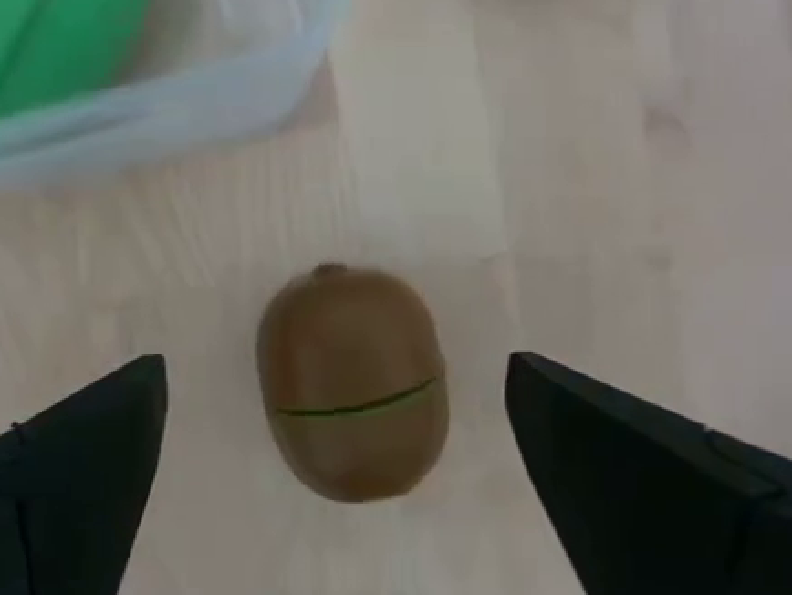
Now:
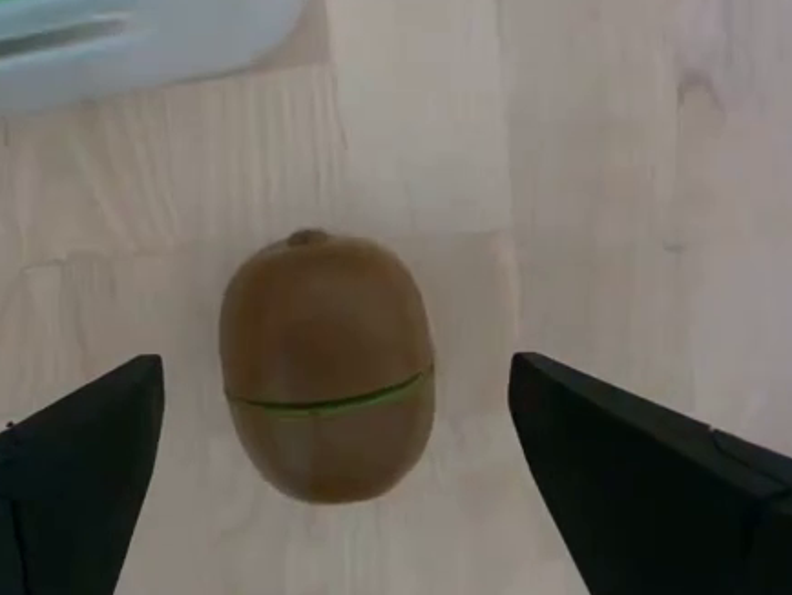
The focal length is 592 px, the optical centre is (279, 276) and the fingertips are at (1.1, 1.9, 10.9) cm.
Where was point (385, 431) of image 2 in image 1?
[404, 432]
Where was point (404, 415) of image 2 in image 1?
[421, 418]
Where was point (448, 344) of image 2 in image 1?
[457, 355]
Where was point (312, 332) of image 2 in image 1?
[337, 346]
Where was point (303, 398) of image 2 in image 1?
[330, 406]
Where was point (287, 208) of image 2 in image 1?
[309, 247]
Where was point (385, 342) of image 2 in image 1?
[400, 353]
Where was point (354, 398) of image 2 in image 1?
[374, 403]
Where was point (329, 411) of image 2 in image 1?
[353, 415]
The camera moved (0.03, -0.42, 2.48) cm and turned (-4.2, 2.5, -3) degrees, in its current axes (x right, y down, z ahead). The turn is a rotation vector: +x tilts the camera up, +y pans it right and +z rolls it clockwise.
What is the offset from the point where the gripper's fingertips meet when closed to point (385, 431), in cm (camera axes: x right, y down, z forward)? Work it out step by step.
Same point in image 1: (404, 432)
Lens distortion: small
Corrected for the turn = (404, 432) rotated by (4.2, -2.5, 3) degrees = (368, 391)
Shift in y = 391 - 431 = -40 px
Pixels from centre = 391 - 276 = 115 px
Depth = (focal length · move down - pixels from centre · move ahead) / shift = (592 · (-0.42) - 115 · 2.48) / (-40) = (-248.64 - 285.2) / (-40) = -533.84 / (-40) = 13.3 cm
Right of the camera = (x - centre x) · depth / focal length = (385 - 279) · 13.3 / 592 = 2.4 cm
Down from the camera = (y - centre y) · depth / focal length = (431 - 276) · 13.3 / 592 = 3.5 cm
Offset = (right, down, depth) - fingertips = (2.4, 3.5, 13.3) - (1.1, 1.9, 10.9) = (1.3, 1.6, 2.4) cm
Between the fingers? no
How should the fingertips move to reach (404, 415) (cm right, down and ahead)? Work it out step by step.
Same point in image 1: (421, 418)
Lens distortion: small
Corrected for the turn = (421, 418) rotated by (4.2, -2.5, 3) degrees = (386, 378)
Shift in y = 378 - 415 = -37 px
Pixels from centre = 378 - 276 = 102 px
Depth = (focal length · move down - pixels from centre · move ahead) / shift = (592 · (-0.42) - 102 · 2.48) / (-37) = (-248.64 - 252.96) / (-37) = -501.6 / (-37) = 13.6 cm
Right of the camera = (x - centre x) · depth / focal length = (404 - 279) · 13.6 / 592 = 2.9 cm
Down from the camera = (y - centre y) · depth / focal length = (415 - 276) · 13.6 / 592 = 3.2 cm
Offset = (right, down, depth) - fingertips = (2.9, 3.2, 13.6) - (1.1, 1.9, 10.9) = (1.8, 1.3, 2.7) cm
Between the fingers? no
